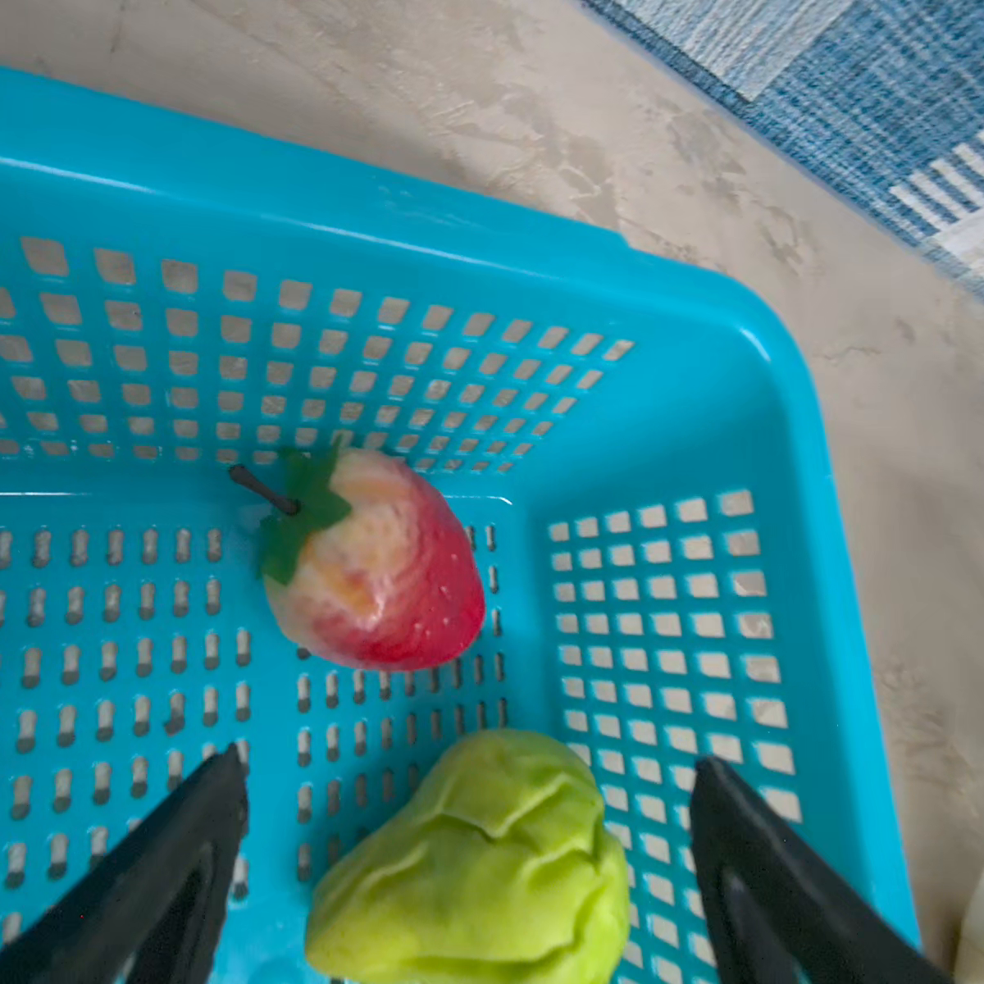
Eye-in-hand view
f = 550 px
Aligning with the red fruit. Lateral correction? Vertical correction?
1. left 0.9 in and up 0.2 in
2. right 0.9 in and up 0.2 in
=> 1
How far in front of the tool tip does the red fruit sit along the gripper's pointing direction, ignoring sideways offset?
1. 2.2 in
2. 4.0 in
=> 1
